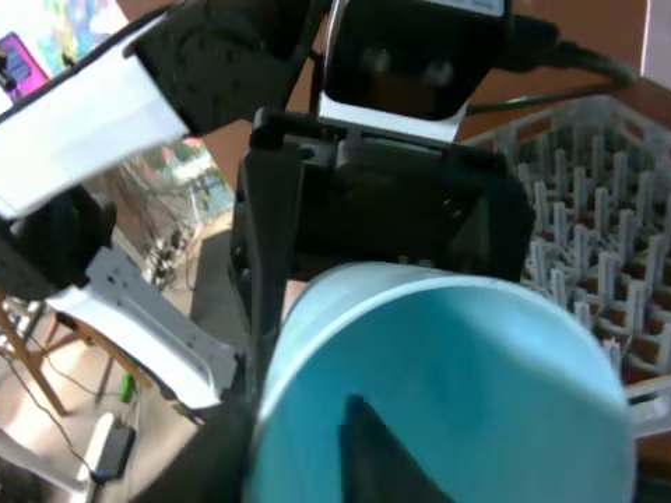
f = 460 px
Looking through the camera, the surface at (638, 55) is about 90.0 cm away.
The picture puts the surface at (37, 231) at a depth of 32.9 cm.
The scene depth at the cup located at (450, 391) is 13.8 cm.
